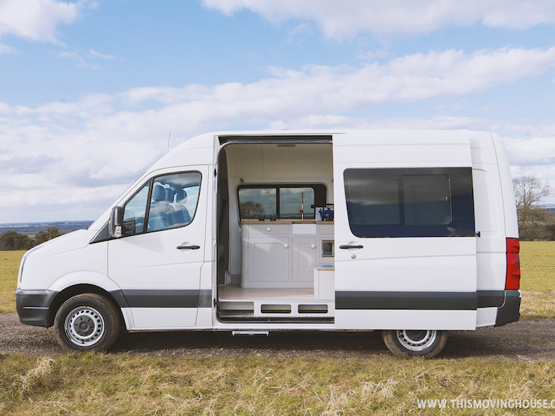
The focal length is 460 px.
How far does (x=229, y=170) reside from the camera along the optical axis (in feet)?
25.8

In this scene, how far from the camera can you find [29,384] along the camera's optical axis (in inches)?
160

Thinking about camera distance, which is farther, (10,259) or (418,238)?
(10,259)

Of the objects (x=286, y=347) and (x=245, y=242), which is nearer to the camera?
(x=286, y=347)

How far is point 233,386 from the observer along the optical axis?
4.25 meters

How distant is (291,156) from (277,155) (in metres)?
0.24

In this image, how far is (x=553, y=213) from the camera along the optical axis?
39893 mm

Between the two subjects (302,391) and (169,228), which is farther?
(169,228)

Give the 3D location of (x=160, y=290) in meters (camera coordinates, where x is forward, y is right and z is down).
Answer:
(5.35, -1.36, 0.97)

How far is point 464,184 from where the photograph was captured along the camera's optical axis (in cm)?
526

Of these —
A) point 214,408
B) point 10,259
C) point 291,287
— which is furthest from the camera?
point 10,259

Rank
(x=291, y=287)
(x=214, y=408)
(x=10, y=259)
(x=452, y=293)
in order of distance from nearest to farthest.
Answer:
(x=214, y=408)
(x=452, y=293)
(x=291, y=287)
(x=10, y=259)

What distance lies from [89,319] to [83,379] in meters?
1.21

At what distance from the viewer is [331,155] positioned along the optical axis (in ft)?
24.8

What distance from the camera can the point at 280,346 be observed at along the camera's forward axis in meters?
6.00

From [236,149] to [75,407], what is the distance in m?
4.74

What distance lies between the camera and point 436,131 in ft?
17.8

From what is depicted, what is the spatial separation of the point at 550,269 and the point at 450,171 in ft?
58.5

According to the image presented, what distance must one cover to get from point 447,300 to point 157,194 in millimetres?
3589

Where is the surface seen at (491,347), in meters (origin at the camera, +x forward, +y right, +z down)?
(6.11, 2.84, 1.85)

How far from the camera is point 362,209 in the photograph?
527 cm

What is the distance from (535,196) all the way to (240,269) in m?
38.8

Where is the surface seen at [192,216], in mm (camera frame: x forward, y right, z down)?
(5425, -1012, 106)
